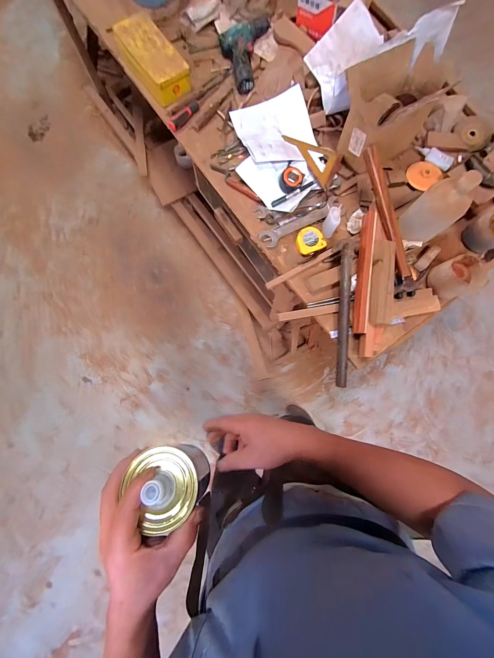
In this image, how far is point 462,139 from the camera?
74.6cm

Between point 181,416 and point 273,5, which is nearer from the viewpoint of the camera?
point 273,5

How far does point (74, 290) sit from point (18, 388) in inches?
20.92

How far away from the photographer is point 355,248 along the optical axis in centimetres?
65.0

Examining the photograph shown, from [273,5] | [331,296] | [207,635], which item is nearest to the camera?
[207,635]

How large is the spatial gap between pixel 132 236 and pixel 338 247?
3.995 ft

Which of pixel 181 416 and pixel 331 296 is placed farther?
pixel 181 416

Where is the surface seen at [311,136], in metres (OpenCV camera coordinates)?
(0.182, -0.540, 0.721)

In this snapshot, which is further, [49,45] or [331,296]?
[49,45]

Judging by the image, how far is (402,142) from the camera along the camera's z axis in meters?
0.697

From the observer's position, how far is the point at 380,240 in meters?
0.615

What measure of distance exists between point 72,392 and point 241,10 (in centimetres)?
162.5

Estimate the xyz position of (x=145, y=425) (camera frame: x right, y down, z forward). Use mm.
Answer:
(-488, 468, 1238)

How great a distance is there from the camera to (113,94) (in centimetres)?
135.3

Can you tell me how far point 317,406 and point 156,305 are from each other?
979 millimetres

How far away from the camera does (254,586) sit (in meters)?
0.245

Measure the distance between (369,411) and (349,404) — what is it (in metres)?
0.110

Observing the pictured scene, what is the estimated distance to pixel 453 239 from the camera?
70.4cm

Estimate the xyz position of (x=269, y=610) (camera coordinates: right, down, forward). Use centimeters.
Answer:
(1.9, 23.8, 21.7)

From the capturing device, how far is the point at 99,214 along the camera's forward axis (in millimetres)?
1475

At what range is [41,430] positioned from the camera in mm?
1208

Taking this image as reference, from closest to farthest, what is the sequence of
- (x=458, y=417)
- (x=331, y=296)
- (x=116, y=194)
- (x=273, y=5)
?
1. (x=331, y=296)
2. (x=273, y=5)
3. (x=458, y=417)
4. (x=116, y=194)

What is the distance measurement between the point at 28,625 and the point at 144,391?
0.991m
